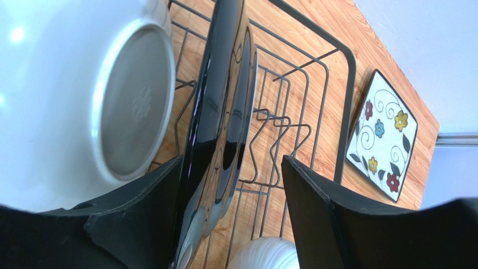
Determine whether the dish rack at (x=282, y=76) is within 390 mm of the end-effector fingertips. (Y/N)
Y
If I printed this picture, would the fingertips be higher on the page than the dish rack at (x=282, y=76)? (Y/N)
N
